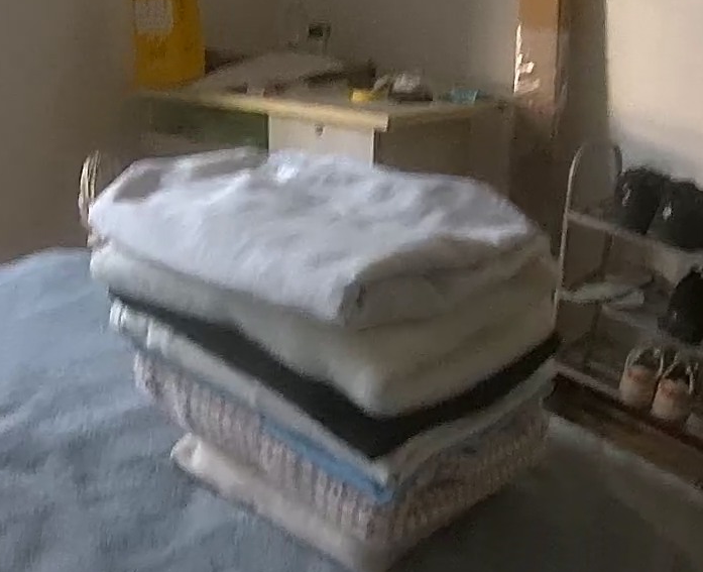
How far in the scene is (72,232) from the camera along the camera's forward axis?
1762 mm

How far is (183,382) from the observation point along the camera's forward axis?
0.571 m

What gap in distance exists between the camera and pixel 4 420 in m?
0.670

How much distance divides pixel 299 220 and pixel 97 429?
332 millimetres

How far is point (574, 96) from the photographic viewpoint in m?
1.531

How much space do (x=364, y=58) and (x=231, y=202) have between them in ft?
4.762

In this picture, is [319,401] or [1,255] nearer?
[319,401]

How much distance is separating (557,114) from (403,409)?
1217 mm

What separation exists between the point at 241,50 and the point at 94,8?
421 millimetres

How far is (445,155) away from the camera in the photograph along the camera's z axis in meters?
1.474

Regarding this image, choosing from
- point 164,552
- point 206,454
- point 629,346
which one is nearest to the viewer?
point 164,552

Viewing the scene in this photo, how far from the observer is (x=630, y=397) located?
137.7 cm

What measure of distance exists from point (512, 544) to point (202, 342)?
0.910 ft

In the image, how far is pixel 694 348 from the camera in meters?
1.284

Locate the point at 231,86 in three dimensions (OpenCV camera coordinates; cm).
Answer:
(-25.5, -44.2, 159.9)

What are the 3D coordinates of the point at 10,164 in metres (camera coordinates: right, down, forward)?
(-0.784, -0.304, 1.622)

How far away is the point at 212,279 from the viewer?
450mm

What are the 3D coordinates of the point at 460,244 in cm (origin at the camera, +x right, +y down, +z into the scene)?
(6.7, -2.6, 46.3)

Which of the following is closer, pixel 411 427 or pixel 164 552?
pixel 411 427

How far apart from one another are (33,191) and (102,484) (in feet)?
4.203

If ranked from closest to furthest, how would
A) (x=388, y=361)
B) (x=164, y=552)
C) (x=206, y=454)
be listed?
(x=388, y=361), (x=164, y=552), (x=206, y=454)

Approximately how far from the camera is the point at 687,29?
132.7 cm
